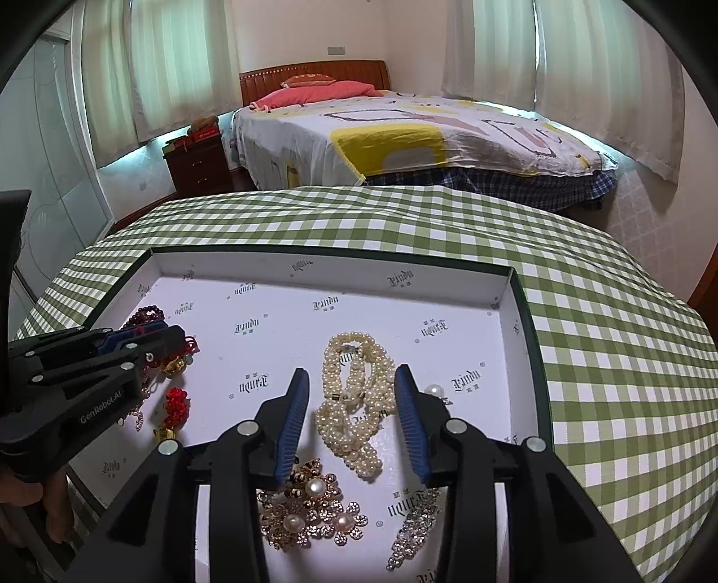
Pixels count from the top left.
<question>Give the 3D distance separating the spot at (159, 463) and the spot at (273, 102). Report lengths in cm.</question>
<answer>Roughly 210.5cm in a straight line.</answer>
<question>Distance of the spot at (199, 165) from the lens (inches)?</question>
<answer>It's about 63.3in away.</answer>
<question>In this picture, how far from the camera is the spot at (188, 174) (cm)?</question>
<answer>Roughly 160.6cm.</answer>
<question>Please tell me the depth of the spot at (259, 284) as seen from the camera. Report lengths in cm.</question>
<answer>The depth is 21.9cm.</answer>
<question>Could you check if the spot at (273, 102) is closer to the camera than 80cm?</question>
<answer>no</answer>
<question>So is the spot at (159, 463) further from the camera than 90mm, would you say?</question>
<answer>no</answer>
